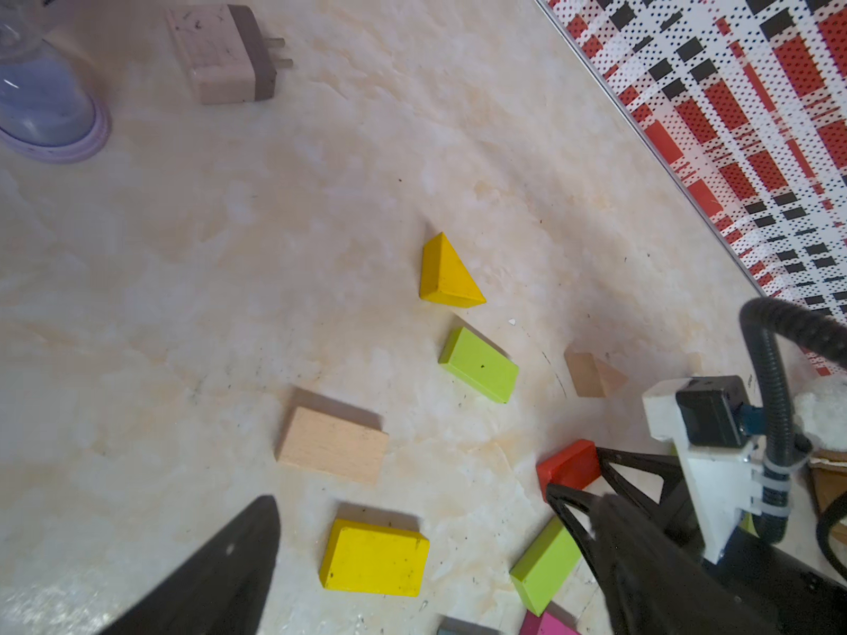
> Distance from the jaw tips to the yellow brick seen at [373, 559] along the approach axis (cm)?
6.3
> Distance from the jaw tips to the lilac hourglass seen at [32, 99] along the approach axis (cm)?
10.9
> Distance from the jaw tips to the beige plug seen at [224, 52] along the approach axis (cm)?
17.3
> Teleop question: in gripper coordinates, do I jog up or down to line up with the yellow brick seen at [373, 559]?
down
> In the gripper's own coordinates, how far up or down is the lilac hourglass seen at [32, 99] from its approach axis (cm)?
9.5 up
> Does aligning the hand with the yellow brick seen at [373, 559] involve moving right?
no
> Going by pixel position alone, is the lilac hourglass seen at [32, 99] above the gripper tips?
yes
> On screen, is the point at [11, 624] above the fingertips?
no
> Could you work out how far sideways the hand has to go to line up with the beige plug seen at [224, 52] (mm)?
116 to the left
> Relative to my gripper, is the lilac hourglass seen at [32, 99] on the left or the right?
left
